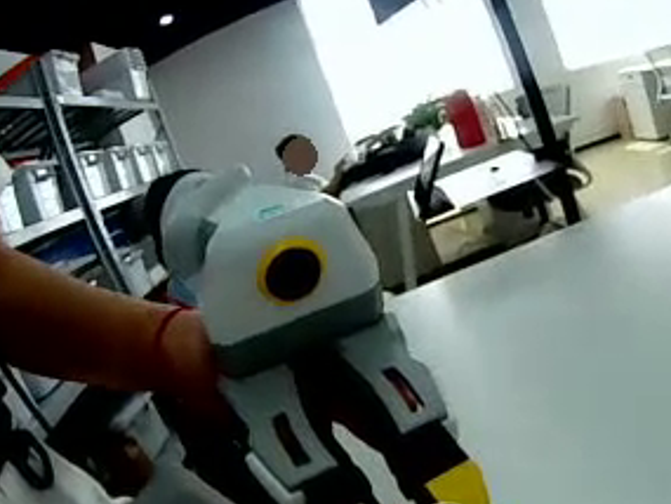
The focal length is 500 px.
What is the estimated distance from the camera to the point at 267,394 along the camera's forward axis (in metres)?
0.197

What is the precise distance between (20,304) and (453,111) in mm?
2292

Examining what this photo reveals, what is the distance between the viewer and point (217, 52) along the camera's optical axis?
14.184 ft

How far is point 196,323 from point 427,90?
14.055ft

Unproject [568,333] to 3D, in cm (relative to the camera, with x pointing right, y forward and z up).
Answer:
(25.6, 50.4, -9.0)

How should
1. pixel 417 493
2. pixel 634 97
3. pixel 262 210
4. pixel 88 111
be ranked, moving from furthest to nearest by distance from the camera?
pixel 634 97 → pixel 88 111 → pixel 262 210 → pixel 417 493

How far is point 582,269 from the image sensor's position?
62.6 cm

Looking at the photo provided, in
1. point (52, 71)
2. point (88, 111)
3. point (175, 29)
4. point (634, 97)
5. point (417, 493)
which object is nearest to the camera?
point (417, 493)

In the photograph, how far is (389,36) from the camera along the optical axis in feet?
13.490

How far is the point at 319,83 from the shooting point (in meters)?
4.268

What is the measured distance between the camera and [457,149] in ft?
7.669

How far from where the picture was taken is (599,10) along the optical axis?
3.891 meters

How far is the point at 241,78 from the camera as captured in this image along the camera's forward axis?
171.05 inches

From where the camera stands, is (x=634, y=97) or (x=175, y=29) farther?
(x=175, y=29)

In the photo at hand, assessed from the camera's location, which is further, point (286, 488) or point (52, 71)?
point (52, 71)

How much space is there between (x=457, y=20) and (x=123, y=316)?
442.5 centimetres

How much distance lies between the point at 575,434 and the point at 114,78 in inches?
122.75

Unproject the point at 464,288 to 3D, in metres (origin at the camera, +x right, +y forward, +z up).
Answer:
(0.195, 0.736, -0.055)

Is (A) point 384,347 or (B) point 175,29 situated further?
(B) point 175,29

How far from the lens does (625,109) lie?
13.507 feet

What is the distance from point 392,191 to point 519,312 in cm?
164.3

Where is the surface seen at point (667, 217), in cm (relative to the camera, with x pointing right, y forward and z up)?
(51.3, 65.5, 6.0)

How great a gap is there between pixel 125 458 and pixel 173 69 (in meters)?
3.779
